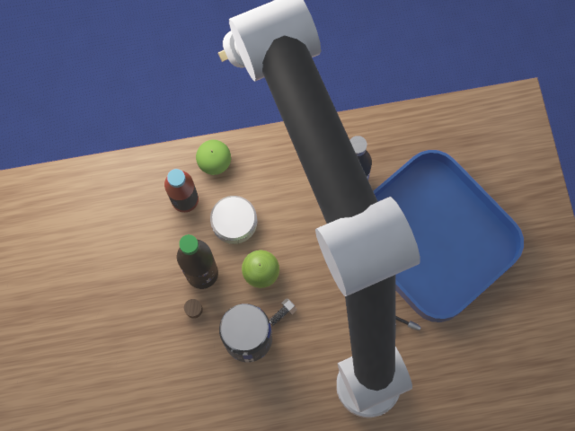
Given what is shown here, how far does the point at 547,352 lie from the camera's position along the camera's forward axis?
1.762 m

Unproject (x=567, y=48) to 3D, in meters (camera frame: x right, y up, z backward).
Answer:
(0.793, 0.475, -2.795)

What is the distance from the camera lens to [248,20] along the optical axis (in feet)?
4.093

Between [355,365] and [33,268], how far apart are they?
0.666 m

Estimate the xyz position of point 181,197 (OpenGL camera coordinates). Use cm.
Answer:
(-18.8, 3.3, -174.2)

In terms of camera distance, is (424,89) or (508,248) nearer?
(508,248)

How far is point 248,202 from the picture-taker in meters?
1.805

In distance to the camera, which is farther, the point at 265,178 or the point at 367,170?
the point at 265,178

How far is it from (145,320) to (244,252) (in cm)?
21.7

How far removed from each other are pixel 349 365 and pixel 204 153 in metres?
0.494

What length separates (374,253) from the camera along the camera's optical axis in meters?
1.096

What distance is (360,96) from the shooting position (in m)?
2.763

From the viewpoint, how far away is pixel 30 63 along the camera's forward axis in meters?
2.801

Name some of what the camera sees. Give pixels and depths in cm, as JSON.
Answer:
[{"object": "bottle", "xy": [197, 262], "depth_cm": 164.0}, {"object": "jar", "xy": [246, 332], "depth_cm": 164.8}]

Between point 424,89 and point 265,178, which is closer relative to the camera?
point 265,178

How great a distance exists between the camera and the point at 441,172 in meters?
1.848

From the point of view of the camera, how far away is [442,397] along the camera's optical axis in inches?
68.62

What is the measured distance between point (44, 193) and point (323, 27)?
1226mm
